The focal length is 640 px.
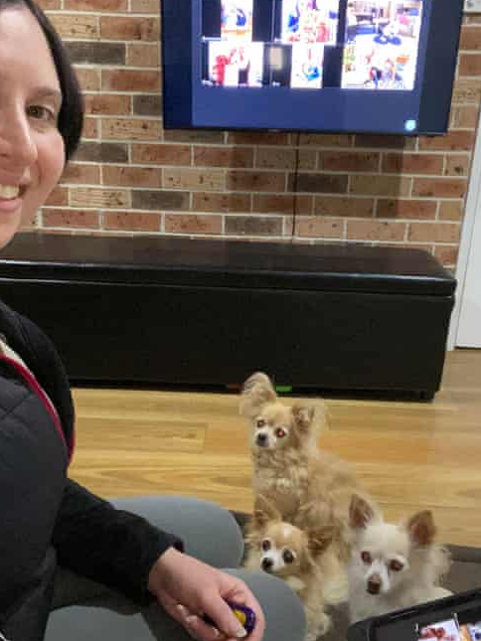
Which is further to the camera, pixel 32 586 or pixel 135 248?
pixel 135 248

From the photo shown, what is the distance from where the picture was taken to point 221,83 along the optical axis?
2.28m

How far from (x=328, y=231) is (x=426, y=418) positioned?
874mm

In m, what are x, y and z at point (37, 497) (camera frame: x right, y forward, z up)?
(-0.21, 0.66, -0.18)

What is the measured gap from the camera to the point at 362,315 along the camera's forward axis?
7.15 feet

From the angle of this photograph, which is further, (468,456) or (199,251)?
(199,251)

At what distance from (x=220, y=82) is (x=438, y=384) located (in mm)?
1308

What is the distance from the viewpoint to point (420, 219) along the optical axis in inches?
102

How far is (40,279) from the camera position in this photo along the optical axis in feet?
7.16

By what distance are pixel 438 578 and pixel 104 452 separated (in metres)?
1.01

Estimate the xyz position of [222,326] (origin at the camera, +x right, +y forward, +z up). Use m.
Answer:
(-0.06, 2.21, -0.02)

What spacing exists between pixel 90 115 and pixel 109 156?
0.54 feet

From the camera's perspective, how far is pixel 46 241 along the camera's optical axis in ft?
7.98

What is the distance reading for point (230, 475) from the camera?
1823mm

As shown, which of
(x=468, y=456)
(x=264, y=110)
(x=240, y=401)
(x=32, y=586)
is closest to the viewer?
(x=32, y=586)

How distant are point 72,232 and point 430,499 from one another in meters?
1.76

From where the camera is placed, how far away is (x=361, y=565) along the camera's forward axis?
1211 mm

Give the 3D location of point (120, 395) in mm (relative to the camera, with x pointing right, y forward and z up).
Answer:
(-429, 2299, -267)

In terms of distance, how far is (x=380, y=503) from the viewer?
5.59ft

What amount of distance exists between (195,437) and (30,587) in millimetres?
1301

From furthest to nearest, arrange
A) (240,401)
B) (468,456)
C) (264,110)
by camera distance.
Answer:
(264,110) > (468,456) > (240,401)

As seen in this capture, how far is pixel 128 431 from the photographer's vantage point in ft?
6.71
